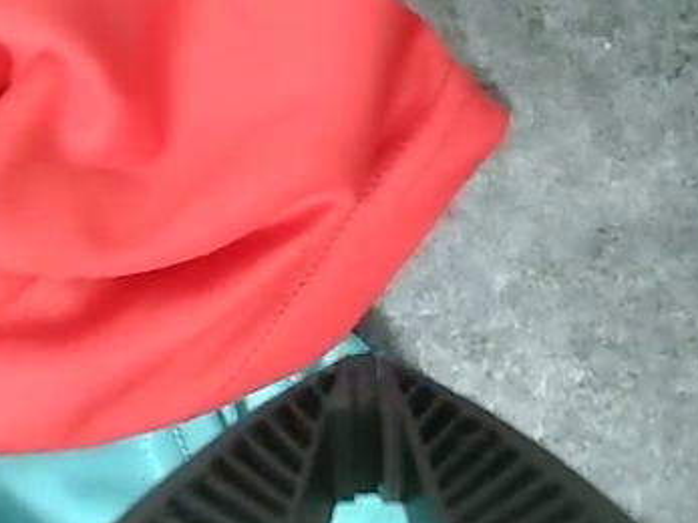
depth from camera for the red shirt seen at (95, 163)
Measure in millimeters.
Its depth is about 173 mm.
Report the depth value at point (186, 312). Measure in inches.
Roughly 7.0 in from the viewpoint.
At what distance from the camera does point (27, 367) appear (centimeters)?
17.5 cm.
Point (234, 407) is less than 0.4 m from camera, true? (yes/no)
yes
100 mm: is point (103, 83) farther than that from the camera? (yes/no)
yes
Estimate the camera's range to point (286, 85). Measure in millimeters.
Roughly 178 mm from the viewpoint.
